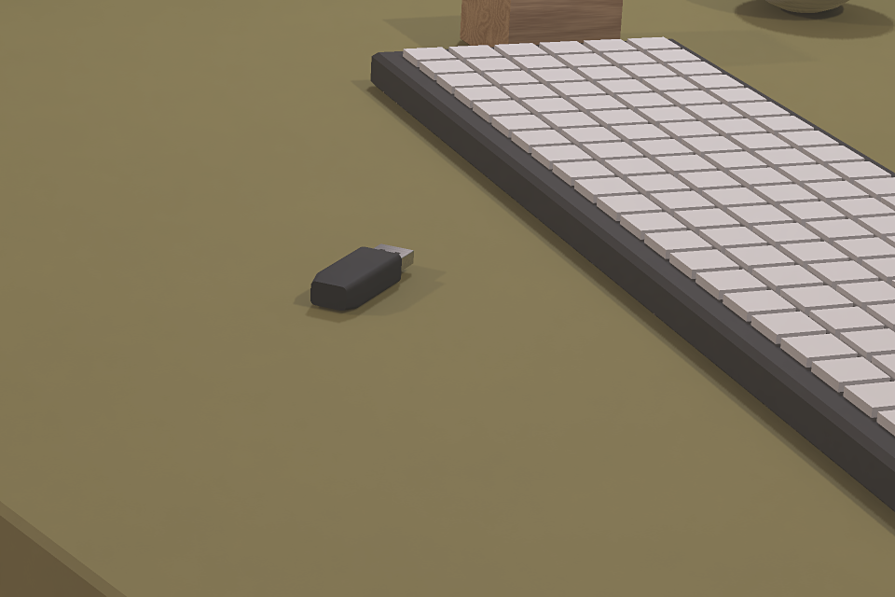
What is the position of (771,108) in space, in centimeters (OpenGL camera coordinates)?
(11.9, 7.0, -102.6)

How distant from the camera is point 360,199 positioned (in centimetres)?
95.5

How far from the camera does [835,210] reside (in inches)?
35.97

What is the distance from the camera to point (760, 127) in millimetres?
1002

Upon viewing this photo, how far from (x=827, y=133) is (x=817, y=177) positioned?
0.216 ft

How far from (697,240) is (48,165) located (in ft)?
0.785

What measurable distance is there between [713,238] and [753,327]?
72 millimetres

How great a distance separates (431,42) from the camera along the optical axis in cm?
115.9

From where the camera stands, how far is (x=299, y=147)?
100.8 centimetres

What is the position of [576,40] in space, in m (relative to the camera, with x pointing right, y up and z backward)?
(0.052, 0.104, -1.129)

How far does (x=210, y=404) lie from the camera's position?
0.773 meters

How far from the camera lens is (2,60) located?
1.099 meters

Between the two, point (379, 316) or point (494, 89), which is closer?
point (379, 316)

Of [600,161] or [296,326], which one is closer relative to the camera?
[296,326]

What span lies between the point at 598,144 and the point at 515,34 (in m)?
0.157

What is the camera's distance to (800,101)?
110.2 cm

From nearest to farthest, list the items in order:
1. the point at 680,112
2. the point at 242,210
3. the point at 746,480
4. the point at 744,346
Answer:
the point at 746,480
the point at 744,346
the point at 242,210
the point at 680,112
